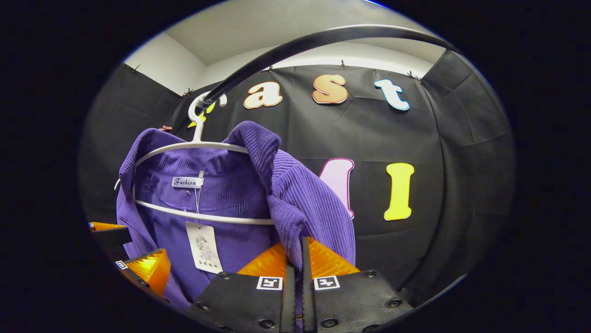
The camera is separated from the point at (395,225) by 52.5 cm.
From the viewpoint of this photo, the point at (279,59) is 10.2 cm away.
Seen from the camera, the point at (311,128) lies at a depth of 68.0 cm.
